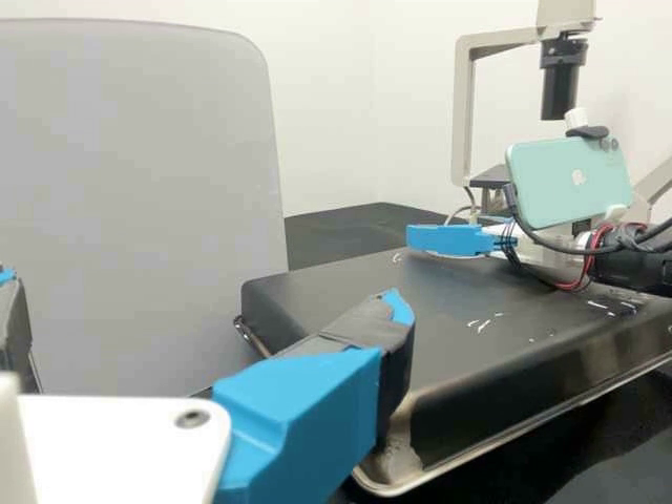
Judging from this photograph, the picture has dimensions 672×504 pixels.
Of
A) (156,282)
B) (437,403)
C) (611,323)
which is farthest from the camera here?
(156,282)

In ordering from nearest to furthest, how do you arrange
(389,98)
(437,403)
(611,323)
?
(437,403) → (611,323) → (389,98)

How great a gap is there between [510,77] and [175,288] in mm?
981

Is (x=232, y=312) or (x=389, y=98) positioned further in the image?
(x=389, y=98)

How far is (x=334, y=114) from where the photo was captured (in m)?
1.42

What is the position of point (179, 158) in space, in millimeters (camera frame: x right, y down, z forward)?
(-150, -92, 456)

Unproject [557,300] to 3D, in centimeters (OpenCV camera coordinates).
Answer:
(20.0, 4.3, 42.5)

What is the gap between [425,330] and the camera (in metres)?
0.38

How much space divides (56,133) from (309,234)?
815 mm

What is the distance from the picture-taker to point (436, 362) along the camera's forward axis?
1.082 feet

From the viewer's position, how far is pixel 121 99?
0.42 meters

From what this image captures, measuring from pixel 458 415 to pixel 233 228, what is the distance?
0.30 meters

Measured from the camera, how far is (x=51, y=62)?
38.3 cm

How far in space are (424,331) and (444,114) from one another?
1042 millimetres

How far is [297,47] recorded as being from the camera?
1.33 metres

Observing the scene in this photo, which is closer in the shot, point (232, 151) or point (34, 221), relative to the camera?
point (34, 221)

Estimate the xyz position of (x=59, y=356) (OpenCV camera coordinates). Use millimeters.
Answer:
(-248, 93, 431)

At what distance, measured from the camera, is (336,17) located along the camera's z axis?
53.85 inches

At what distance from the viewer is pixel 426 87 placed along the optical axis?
1.32 metres

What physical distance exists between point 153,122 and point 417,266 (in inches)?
12.25

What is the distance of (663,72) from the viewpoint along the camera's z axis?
879 millimetres

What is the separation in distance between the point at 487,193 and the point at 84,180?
1.924ft

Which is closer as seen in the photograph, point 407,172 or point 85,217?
point 85,217
